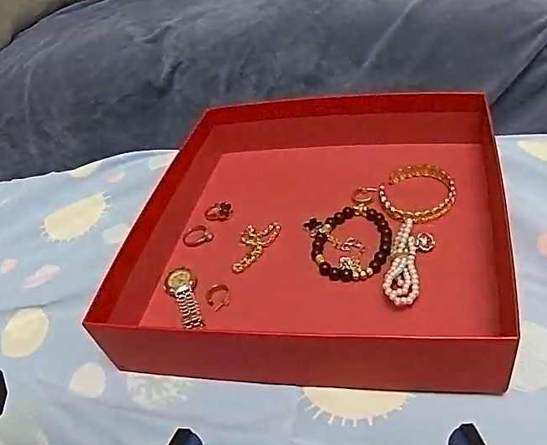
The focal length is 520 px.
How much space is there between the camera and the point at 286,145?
1.502 ft

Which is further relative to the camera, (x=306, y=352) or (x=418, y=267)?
(x=418, y=267)

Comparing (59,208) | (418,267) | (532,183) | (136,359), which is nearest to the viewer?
(136,359)

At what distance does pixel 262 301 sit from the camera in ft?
1.093

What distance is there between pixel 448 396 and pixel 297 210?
0.189 meters

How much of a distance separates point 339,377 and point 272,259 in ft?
0.392

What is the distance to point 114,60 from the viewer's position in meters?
0.921

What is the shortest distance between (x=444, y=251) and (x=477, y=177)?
85 millimetres

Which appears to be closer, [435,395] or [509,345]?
[509,345]

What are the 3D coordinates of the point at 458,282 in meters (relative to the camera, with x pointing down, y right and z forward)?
(0.036, 0.115, 0.305)

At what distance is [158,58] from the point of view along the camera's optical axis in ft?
2.951

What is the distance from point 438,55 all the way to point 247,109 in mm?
473

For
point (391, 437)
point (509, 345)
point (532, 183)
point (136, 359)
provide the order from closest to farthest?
point (509, 345) < point (391, 437) < point (136, 359) < point (532, 183)

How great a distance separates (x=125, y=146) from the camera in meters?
0.999

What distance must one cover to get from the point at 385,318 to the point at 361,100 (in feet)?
0.641

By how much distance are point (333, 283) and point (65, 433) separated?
0.649 feet

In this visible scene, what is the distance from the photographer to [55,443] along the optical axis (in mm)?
279

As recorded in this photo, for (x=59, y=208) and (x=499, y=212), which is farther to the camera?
(x=59, y=208)

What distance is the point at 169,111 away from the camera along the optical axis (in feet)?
3.086

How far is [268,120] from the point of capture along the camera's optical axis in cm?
44.6

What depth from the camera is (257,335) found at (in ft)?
0.822

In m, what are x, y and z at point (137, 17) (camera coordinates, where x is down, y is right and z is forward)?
(-0.424, -0.281, 0.973)

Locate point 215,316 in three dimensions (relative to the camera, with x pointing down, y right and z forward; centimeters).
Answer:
(6.1, -3.9, 33.2)
